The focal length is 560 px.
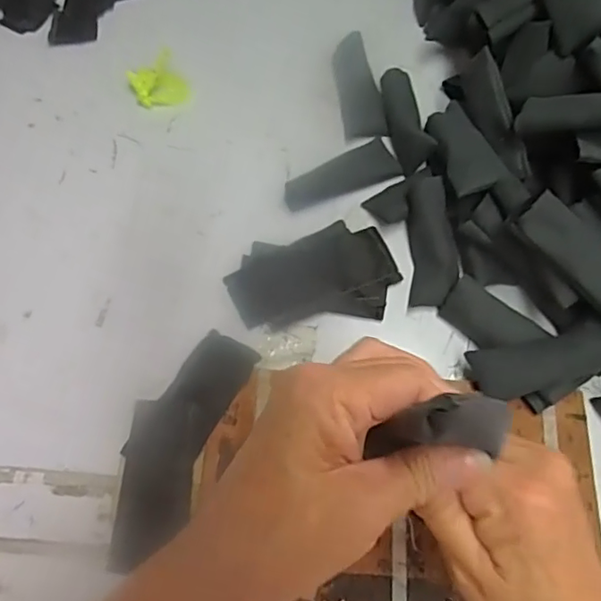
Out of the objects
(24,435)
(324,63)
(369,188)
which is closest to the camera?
(24,435)

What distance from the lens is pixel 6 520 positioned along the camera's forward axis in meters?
0.40

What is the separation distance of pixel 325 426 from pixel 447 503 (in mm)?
78

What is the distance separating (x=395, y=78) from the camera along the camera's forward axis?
53.0cm

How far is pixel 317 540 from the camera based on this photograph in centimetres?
17.6

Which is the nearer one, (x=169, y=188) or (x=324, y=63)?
(x=169, y=188)

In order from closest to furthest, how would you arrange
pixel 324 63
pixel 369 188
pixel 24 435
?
pixel 24 435 < pixel 369 188 < pixel 324 63

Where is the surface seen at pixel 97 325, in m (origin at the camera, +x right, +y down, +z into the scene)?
(-0.166, 0.020, 0.457)

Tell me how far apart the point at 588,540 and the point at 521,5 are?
1.329ft

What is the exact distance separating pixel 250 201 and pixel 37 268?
7.58 inches

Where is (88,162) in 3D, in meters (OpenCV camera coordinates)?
(-0.199, -0.130, 0.528)

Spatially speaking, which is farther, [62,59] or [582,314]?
[62,59]

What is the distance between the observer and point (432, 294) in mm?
453

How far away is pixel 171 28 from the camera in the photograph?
1.953ft

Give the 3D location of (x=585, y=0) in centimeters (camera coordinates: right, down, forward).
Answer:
(20.9, -22.1, 41.3)

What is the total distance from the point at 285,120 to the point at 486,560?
43.4 centimetres

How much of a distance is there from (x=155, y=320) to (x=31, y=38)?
0.36 metres

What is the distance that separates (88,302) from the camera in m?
0.47

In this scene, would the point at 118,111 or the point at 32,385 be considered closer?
the point at 32,385

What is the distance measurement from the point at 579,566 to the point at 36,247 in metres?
0.46

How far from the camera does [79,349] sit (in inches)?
17.63

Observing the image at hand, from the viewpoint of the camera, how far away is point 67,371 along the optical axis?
44.0cm

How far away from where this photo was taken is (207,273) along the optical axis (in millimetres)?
470
